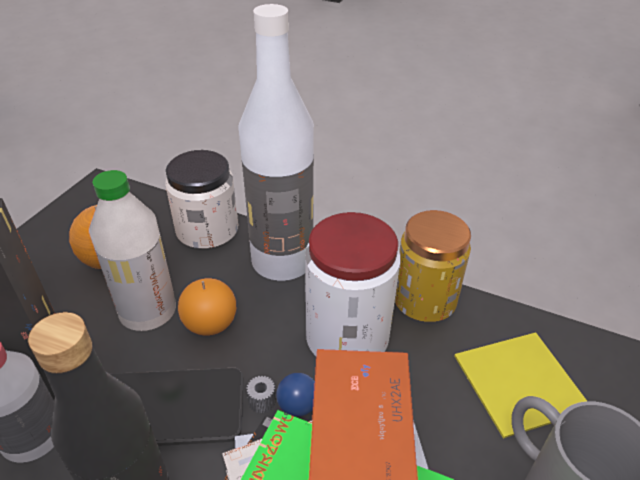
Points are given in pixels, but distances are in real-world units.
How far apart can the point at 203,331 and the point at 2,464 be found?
8.21 inches

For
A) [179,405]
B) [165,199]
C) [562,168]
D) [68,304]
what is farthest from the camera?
[562,168]

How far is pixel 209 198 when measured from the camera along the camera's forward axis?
0.661 meters

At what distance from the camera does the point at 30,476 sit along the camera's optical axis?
0.499m

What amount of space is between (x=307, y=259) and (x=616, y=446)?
29.5cm

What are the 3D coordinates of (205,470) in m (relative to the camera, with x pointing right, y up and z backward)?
(-0.101, -0.203, -0.504)

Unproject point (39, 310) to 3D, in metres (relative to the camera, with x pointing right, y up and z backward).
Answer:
(-0.260, -0.065, -0.532)

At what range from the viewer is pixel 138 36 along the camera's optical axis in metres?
2.952

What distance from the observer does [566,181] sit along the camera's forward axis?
205.0cm

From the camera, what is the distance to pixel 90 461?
36.5 cm

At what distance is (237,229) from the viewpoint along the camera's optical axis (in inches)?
28.89

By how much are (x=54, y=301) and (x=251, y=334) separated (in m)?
0.231

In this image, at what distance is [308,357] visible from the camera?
595 mm

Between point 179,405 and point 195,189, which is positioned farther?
point 195,189

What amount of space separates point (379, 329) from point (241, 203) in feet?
4.725

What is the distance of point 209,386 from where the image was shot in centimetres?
55.8

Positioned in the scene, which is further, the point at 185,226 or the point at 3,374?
the point at 185,226
